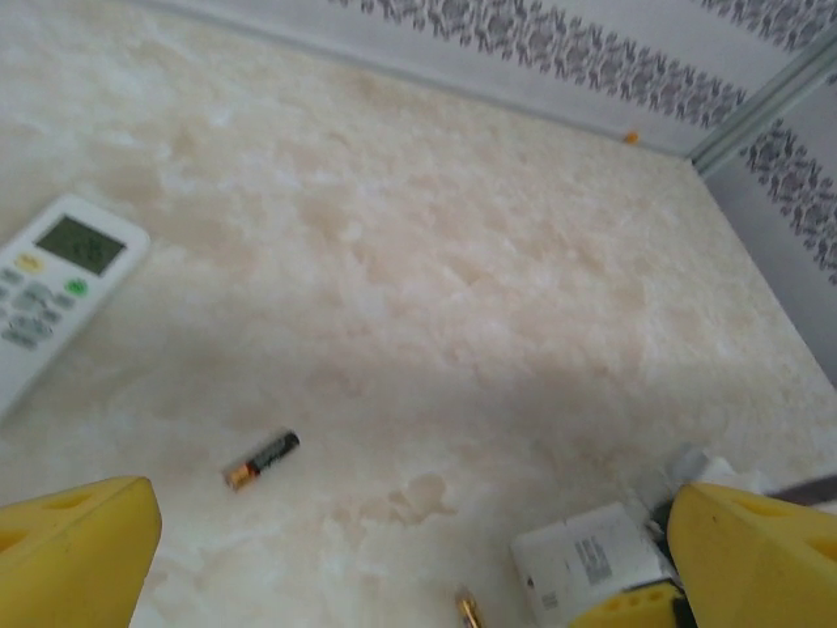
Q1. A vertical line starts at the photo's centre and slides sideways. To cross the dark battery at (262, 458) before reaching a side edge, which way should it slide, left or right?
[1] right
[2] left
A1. 2

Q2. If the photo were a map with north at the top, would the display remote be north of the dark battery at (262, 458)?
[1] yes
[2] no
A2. 1

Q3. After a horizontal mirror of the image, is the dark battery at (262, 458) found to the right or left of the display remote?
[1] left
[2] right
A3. 1

